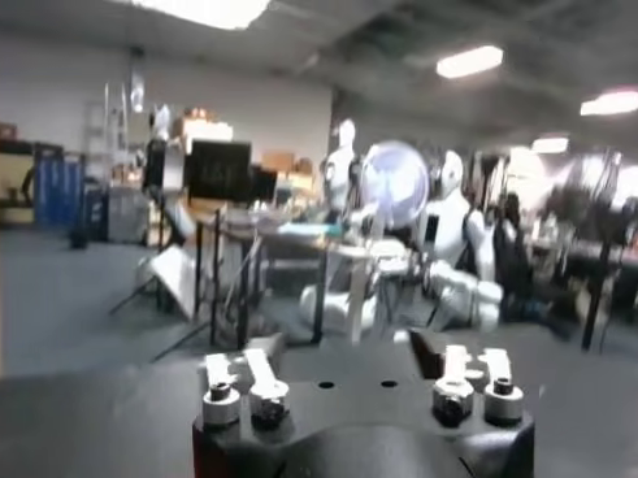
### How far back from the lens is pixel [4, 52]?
approximately 6.30 m

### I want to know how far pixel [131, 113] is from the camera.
approximately 6.77 m

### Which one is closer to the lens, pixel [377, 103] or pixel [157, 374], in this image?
pixel [157, 374]

